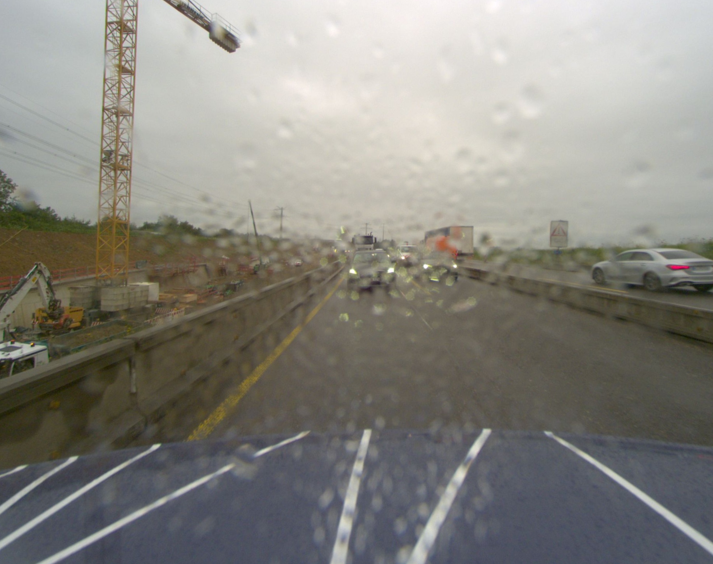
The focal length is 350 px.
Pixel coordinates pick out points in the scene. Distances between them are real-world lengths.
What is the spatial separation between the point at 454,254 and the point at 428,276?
12.3 meters

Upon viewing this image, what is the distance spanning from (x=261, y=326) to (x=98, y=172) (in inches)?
1314

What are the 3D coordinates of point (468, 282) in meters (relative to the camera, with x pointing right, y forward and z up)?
(5.44, 16.69, 0.00)

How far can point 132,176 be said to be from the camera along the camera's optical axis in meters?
32.5

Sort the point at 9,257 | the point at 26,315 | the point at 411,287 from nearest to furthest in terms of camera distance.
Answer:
the point at 411,287
the point at 26,315
the point at 9,257

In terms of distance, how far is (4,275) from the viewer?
37.4 m

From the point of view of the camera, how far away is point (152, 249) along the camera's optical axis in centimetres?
6652

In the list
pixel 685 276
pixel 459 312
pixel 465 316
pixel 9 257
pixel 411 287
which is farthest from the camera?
pixel 9 257

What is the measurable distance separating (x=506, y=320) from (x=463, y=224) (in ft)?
95.6

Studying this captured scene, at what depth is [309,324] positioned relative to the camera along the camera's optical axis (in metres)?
8.17

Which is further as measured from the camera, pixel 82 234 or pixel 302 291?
pixel 82 234

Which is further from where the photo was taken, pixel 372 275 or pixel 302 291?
pixel 372 275

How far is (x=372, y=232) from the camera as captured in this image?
45085 mm

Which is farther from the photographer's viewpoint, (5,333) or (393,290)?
(5,333)

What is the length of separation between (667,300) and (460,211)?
2595 cm

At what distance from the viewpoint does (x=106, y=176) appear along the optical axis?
31.4m

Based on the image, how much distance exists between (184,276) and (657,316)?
68.8 m

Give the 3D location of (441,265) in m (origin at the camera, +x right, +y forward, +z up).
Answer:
(4.09, 16.61, 0.79)

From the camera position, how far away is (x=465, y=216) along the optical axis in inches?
1383

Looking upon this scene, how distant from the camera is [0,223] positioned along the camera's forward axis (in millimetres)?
45632

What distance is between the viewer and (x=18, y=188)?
5740 centimetres

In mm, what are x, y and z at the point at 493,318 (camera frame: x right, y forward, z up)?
(3287, 8361, -850)

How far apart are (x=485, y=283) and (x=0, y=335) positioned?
26128 millimetres
